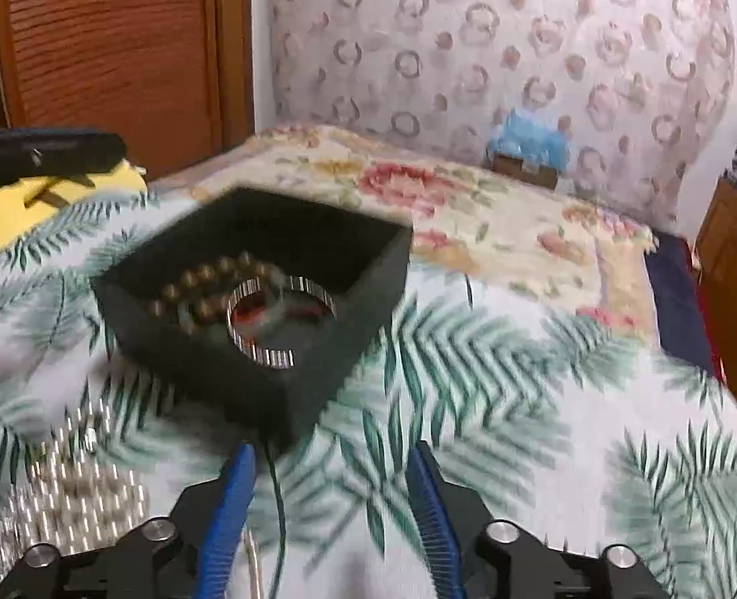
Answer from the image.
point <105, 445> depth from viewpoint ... 166 mm.
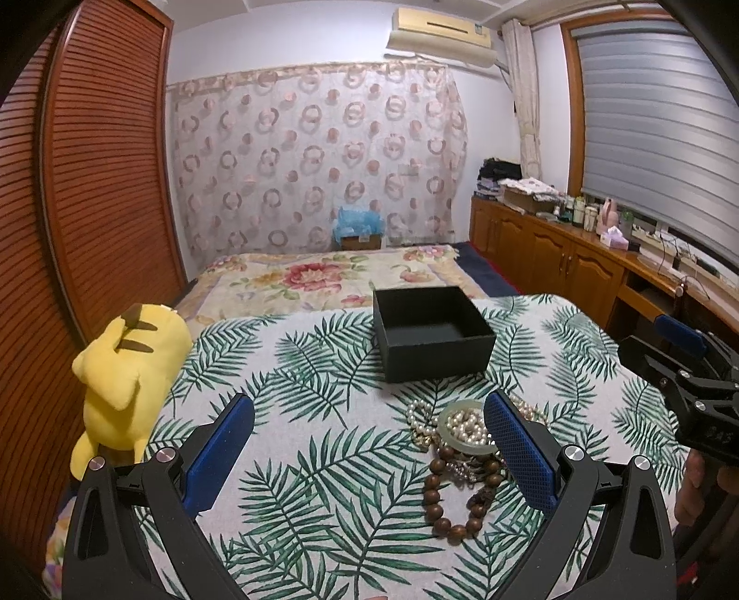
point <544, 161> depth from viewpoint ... 1670 mm.
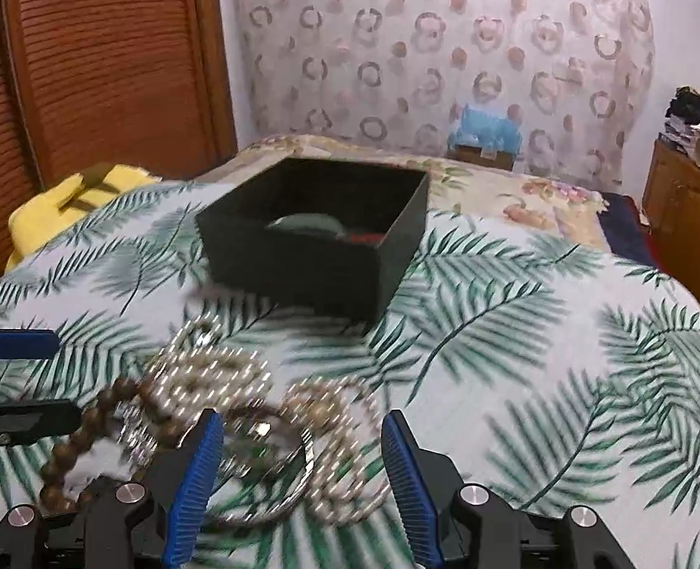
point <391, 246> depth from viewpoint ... 218 mm.
